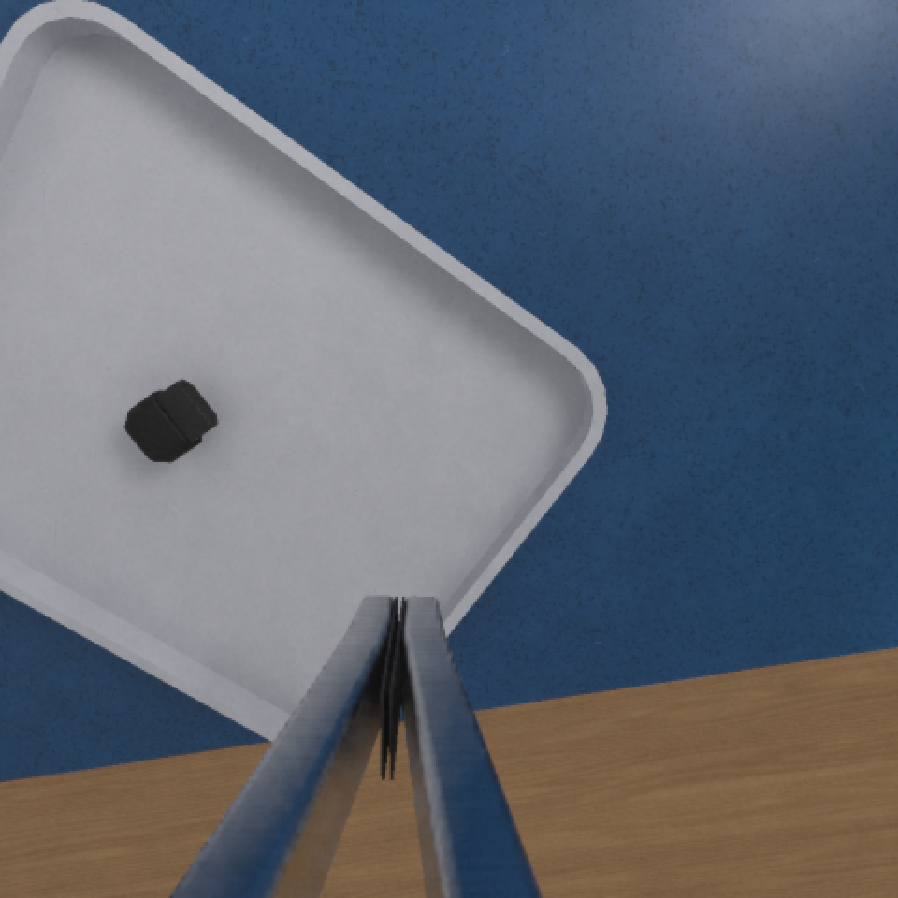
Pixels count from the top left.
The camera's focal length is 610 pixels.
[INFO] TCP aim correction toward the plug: Left: 10 centimeters, up: 3 centimeters
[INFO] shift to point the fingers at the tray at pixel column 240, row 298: Left: 8 centimeters, up: 8 centimeters
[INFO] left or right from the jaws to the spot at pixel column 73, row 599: Left
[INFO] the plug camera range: 26 centimeters
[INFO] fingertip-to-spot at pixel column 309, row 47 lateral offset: Left: 4 centimeters
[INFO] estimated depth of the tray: 26 centimeters
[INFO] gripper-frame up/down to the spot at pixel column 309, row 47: Up: 18 centimeters
